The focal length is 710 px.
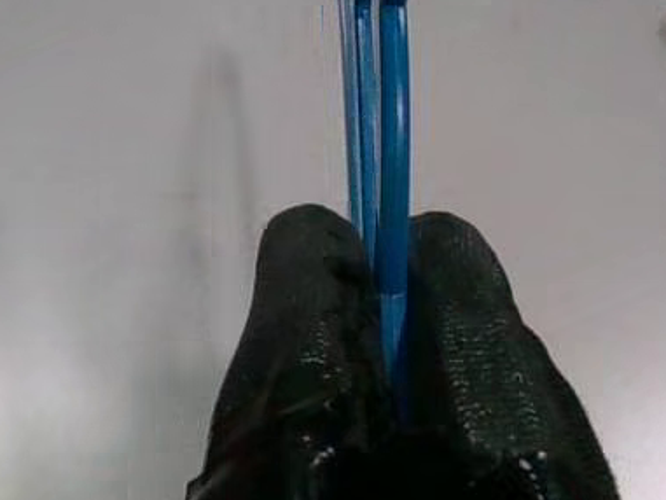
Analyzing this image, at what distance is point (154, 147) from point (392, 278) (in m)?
0.213

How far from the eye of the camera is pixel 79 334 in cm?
20.1

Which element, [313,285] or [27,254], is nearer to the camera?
[313,285]

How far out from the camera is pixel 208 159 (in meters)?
0.272

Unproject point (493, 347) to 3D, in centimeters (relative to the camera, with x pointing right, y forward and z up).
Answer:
(1.5, 6.7, -0.9)

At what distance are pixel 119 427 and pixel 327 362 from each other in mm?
135

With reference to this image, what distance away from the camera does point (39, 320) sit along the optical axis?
7.96 inches

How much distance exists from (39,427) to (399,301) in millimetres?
135

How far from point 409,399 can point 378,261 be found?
0.69 inches

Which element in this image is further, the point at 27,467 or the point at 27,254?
the point at 27,254

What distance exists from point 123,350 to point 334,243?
5.41 inches

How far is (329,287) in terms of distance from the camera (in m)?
0.072

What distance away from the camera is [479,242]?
0.267ft

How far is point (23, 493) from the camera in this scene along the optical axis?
0.549 feet

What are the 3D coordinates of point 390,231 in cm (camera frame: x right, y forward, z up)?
(0.6, 8.0, 0.2)

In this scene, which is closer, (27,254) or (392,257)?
(392,257)

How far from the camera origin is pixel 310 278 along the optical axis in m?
0.073

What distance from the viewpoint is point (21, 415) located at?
0.594 feet

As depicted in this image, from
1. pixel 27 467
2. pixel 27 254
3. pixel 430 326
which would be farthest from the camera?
pixel 27 254

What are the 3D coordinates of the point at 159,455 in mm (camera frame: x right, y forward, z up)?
(-43, 179, -50)

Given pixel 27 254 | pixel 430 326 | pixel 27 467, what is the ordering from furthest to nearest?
1. pixel 27 254
2. pixel 27 467
3. pixel 430 326

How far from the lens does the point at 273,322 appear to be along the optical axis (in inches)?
2.71
